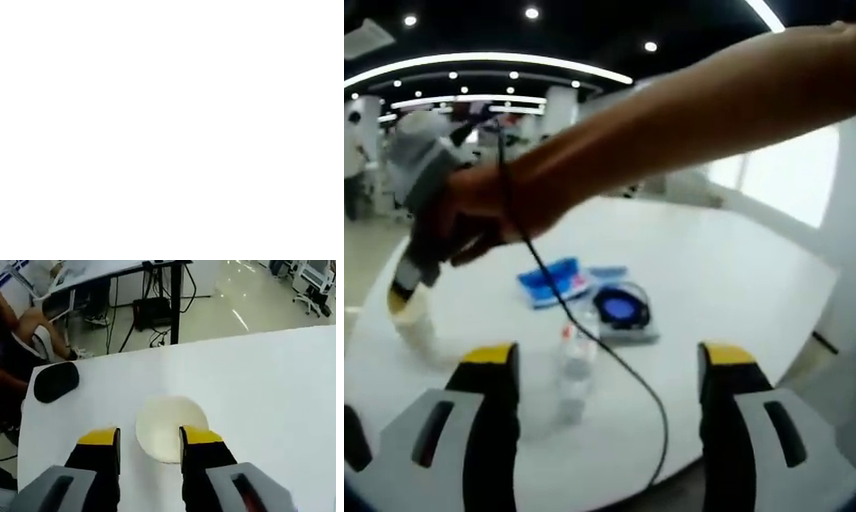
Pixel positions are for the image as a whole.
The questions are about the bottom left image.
The black mouse at (56, 381) or the surface at (224, 327), farther from camera?
The surface at (224, 327) is further away.
The surface at (132, 465) or the surface at (231, 343), farther from camera?
The surface at (231, 343) is further away.
The surface at (44, 421) or the surface at (225, 309), farther from camera?
The surface at (225, 309) is further away.
The surface at (281, 429) or the surface at (221, 297), farther from camera?
The surface at (221, 297) is further away.
